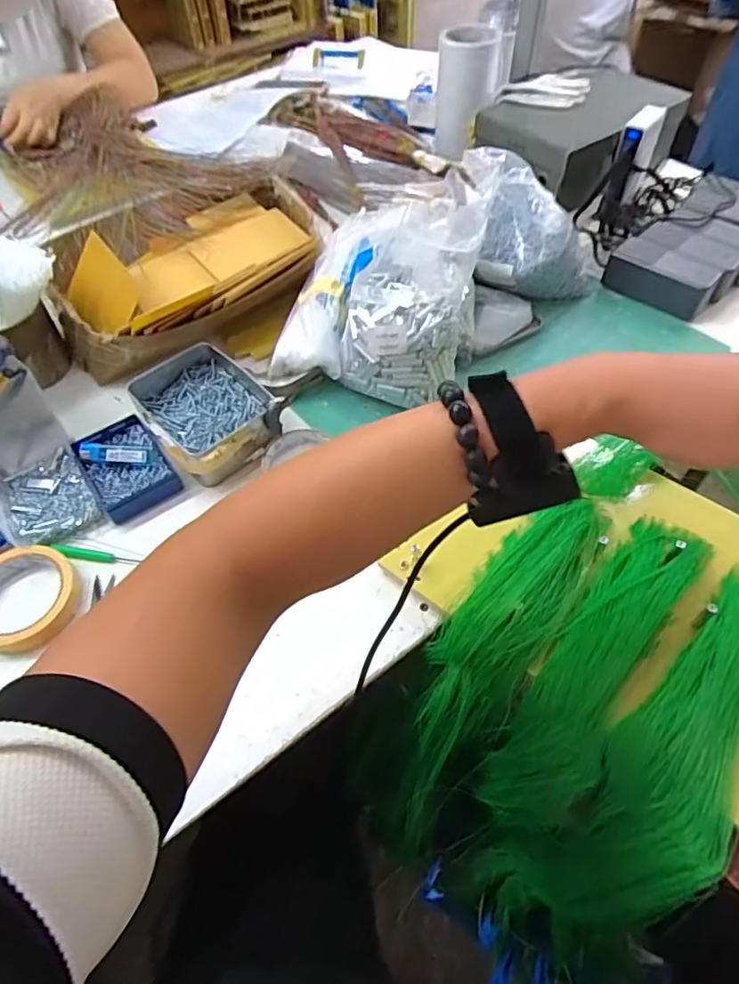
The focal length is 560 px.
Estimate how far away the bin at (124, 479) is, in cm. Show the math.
Endpoints: (104, 428), (148, 512)
Actual span ≈ 10.1 cm
Apparent span = √((148 − 104)² + (512 − 428)²) = 95 px
Depth = focal length × actual span / apparent span = 560 × 10.1 / 95 = 59.5 cm
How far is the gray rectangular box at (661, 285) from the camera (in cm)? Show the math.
Endpoints: (609, 258), (710, 300)
Actual span ≈ 14.1 cm
Apparent span = √((710 − 609)² + (300 − 258)²) = 109 px
Depth = focal length × actual span / apparent span = 560 × 14.1 / 109 = 72.4 cm
